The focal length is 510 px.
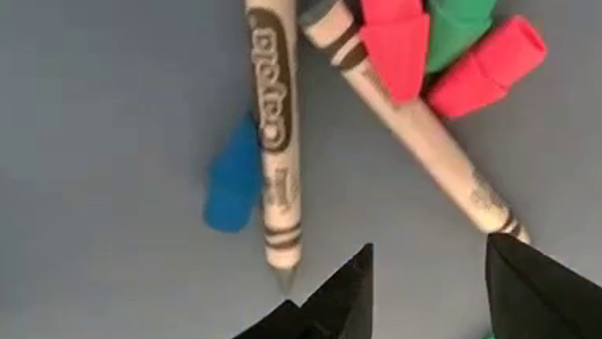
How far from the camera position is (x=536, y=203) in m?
0.125

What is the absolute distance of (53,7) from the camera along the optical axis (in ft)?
0.318

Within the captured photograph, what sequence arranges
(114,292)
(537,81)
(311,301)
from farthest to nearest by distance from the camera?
(114,292) > (537,81) > (311,301)

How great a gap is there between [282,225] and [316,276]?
27 mm

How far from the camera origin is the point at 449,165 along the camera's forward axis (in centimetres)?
10.9

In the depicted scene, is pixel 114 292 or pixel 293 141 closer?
pixel 293 141

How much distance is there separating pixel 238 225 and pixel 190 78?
32mm

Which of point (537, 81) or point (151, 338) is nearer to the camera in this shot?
point (537, 81)

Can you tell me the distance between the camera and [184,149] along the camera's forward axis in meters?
0.113

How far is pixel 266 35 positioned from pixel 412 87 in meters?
0.028

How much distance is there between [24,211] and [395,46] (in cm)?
9.0

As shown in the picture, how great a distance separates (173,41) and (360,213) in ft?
0.188

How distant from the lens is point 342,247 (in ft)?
0.430

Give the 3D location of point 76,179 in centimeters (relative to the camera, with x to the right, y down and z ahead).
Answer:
(-4.8, 0.2, 11.8)

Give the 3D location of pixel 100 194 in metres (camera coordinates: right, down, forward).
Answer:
(-0.044, 0.005, 0.120)

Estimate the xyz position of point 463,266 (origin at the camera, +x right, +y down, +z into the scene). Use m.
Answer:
(0.045, 0.027, 0.137)

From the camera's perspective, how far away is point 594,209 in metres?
0.127

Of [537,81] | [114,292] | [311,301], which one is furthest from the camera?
[114,292]

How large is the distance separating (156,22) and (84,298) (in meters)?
0.077

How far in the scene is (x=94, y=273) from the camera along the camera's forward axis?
133 mm

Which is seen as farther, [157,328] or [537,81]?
[157,328]

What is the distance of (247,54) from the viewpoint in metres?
0.101

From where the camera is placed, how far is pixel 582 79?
105 mm
